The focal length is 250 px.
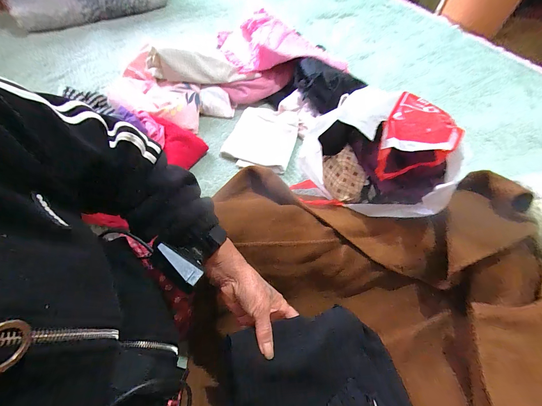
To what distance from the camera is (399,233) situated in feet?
1.55

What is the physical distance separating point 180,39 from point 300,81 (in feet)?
1.90

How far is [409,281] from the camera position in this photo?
1.557ft

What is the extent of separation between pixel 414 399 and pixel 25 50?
1.19m

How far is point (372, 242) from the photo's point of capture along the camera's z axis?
1.546 ft

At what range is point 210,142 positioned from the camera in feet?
2.28

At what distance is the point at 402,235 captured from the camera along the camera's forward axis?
469mm

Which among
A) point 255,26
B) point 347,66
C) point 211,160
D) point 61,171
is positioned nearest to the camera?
point 61,171

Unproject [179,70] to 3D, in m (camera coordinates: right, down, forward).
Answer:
(-0.259, -0.375, 0.699)

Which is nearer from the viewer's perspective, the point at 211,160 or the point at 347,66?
the point at 211,160

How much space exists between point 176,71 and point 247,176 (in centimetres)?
39.8

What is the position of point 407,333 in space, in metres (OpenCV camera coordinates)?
(0.247, 0.235, 0.444)

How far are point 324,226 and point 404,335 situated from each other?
0.24 m

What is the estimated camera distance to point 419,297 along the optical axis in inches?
18.21

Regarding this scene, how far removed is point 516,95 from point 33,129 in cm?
120.1

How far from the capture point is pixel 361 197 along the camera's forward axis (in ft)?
1.76

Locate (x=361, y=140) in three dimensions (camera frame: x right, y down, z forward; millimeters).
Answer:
(195, -133, 527)

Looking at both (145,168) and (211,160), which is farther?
(211,160)

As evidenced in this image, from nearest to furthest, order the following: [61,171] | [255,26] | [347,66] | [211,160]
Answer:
1. [61,171]
2. [211,160]
3. [255,26]
4. [347,66]

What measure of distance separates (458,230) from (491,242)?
0.155 ft

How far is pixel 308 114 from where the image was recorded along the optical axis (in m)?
0.72

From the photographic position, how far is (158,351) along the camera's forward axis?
27.7 centimetres

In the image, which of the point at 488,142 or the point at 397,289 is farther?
the point at 488,142
